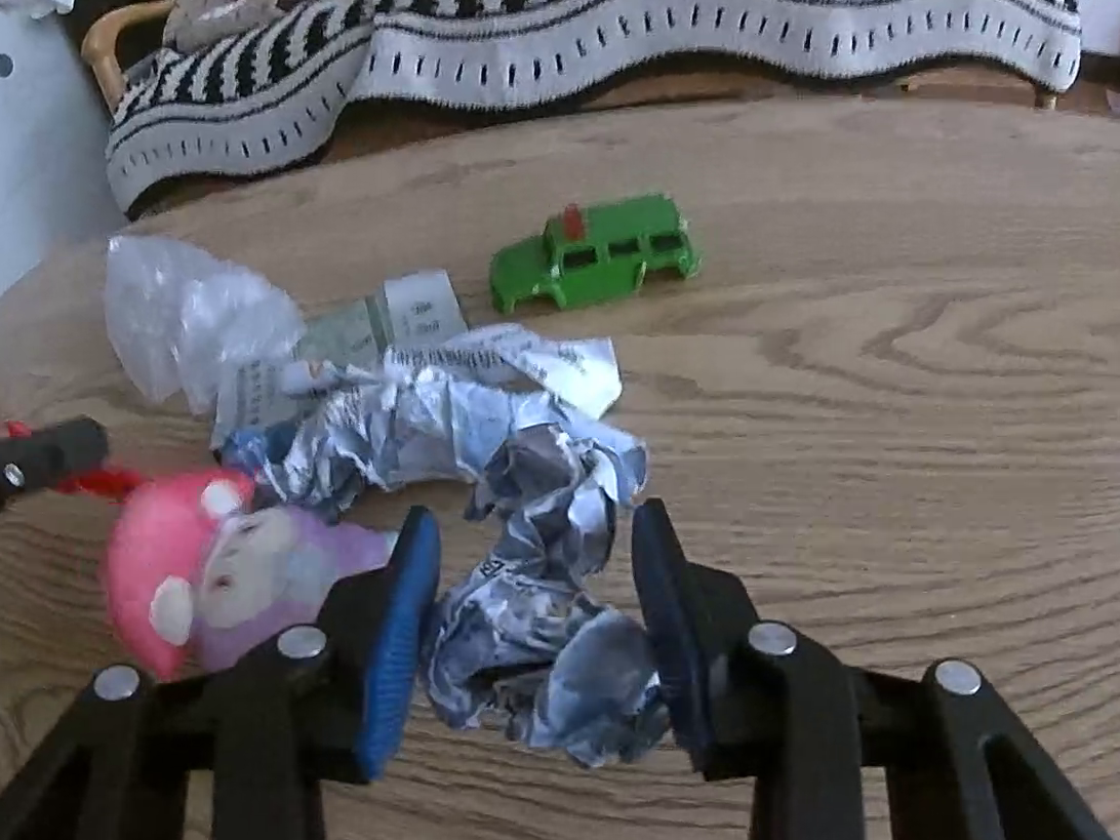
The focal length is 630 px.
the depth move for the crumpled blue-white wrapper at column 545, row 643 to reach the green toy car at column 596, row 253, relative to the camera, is farther
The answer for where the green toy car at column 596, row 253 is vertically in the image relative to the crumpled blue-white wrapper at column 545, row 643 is up.
